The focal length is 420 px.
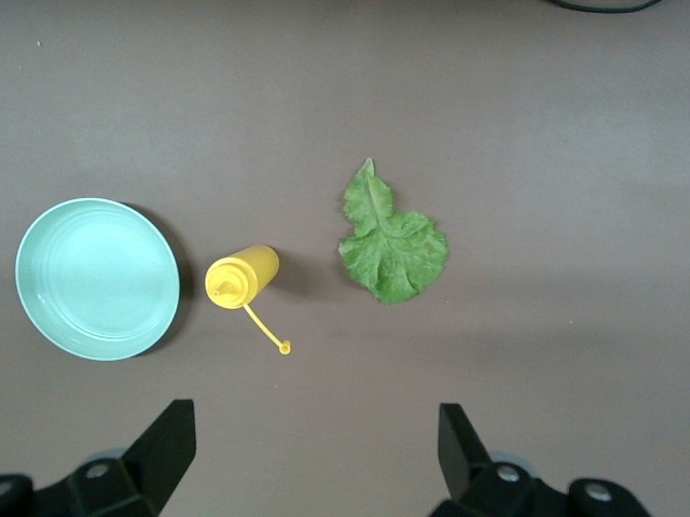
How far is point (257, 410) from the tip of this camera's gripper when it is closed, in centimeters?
41.7

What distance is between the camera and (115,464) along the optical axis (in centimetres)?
10.7

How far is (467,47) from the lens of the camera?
470mm

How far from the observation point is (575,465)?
1.791 feet

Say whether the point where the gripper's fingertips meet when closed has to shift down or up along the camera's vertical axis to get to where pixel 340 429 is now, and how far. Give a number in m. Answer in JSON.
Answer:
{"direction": "down", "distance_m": 0.162}

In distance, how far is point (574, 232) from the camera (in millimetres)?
499

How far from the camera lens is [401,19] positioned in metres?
0.467

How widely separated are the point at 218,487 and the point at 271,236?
352 mm

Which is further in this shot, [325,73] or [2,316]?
[2,316]

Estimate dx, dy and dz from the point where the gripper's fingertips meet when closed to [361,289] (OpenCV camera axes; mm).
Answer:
(28, -24, 352)

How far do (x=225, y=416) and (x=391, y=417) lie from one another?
21.7cm

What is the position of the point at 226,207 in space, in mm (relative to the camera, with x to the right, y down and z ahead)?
(-146, -64, 503)

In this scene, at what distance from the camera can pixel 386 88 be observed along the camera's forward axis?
0.479m

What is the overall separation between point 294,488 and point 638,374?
471 mm

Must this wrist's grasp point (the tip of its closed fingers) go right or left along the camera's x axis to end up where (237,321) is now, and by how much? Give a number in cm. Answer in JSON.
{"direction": "left", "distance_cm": 12.8}

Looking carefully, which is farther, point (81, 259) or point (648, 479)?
point (648, 479)

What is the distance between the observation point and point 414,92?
1.571ft

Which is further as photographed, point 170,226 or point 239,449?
point 239,449

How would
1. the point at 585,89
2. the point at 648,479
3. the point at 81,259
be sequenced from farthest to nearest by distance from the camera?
1. the point at 648,479
2. the point at 81,259
3. the point at 585,89

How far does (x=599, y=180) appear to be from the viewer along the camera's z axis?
48.9 cm

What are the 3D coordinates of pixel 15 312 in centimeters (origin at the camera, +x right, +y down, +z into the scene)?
(-42.6, 6.8, 53.0)

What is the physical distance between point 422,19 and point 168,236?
390 millimetres

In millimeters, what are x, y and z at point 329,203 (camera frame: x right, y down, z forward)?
(-22, -68, 500)

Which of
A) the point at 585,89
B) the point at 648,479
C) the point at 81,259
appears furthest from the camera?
the point at 648,479

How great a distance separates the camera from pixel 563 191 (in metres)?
0.492

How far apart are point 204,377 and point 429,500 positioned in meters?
0.343

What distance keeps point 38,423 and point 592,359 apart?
0.729 meters
